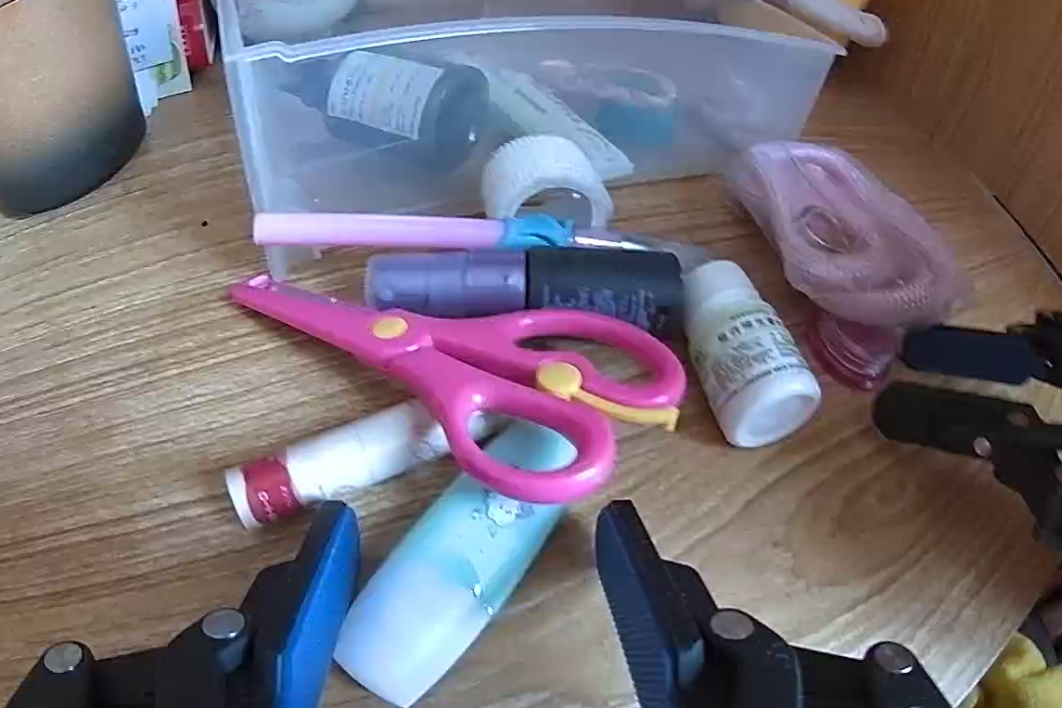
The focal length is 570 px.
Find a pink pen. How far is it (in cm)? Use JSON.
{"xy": [386, 228], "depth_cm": 15.7}
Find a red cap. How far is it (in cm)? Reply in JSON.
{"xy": [268, 491], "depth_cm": 11.7}
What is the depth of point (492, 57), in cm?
14.6
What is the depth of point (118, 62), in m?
0.18
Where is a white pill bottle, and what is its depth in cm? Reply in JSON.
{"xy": [748, 355], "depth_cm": 13.4}
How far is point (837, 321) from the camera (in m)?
0.16
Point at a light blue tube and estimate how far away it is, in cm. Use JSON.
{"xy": [451, 578], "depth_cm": 10.9}
